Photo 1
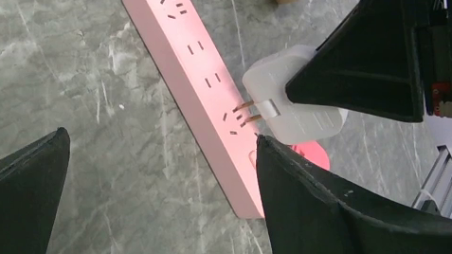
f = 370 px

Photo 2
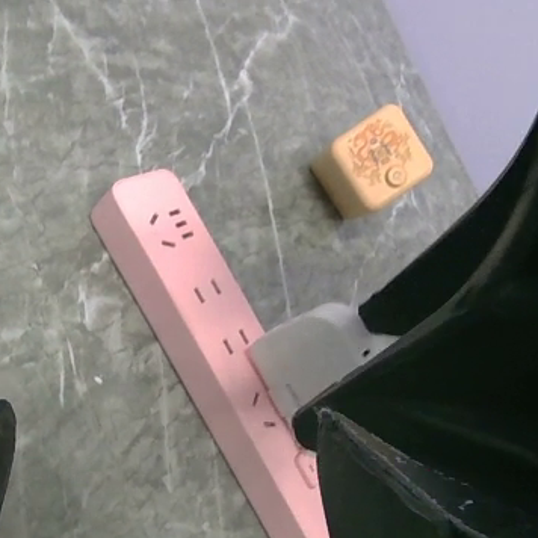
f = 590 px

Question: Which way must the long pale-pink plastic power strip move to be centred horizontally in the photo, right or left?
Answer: right

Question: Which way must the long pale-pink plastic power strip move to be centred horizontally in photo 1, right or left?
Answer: right

